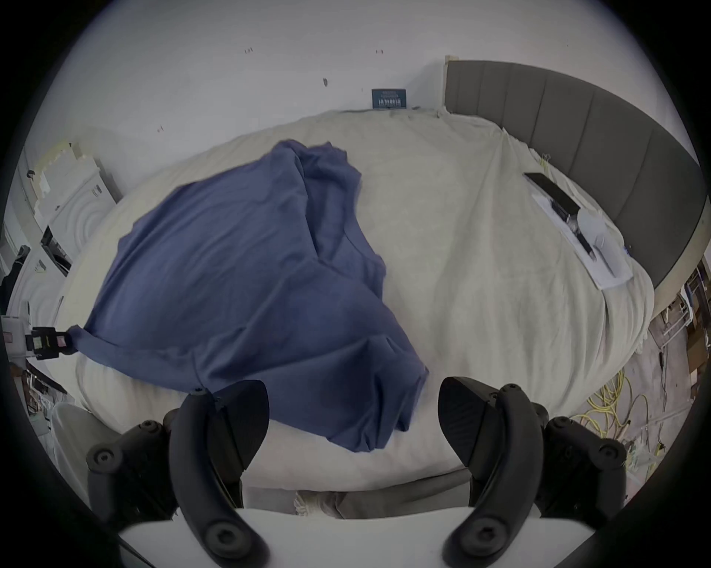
camera range to the spot at pixel <490, 434>	6.2 cm
true distance the spot at pixel <490, 434> to the spot at pixel <488, 166>	45.8 cm
deeper of the spot at pixel <488, 166> and the spot at pixel <393, 434>	The spot at pixel <488, 166>
lens-to-spot at pixel <454, 420> distance	9.4 cm
